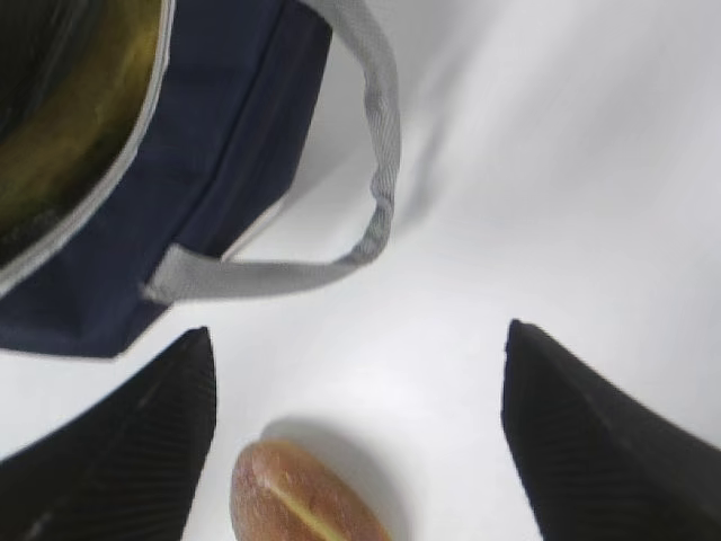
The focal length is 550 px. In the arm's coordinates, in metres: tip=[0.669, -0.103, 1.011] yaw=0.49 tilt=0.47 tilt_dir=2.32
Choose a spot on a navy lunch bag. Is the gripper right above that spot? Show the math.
Navy lunch bag: at (96, 264)
Where the gripper would land: (396, 300)
Error right in the image ≈ -0.091 m
Error up in the image ≈ 0.023 m
Image right, in the arm's axes = (cos(yaw), sin(yaw)) = (cos(0.49), sin(0.49)) = (0.882, 0.471)
Image up, in the arm's axes = (-sin(yaw), cos(yaw)) = (-0.471, 0.882)
Move = error right · image right + error up · image up = -0.091 · (0.882, 0.471) + 0.023 · (-0.471, 0.882) = (-0.091, -0.023) m
Target = tip + move = (0.669, -0.103) + (-0.091, -0.023) = (0.578, -0.126) m
Distance to move = √((-0.091)² + (-0.023)²) = 0.094 m
Lined up (within 0.02 m)? 0.094 ≥ 0.02, so no
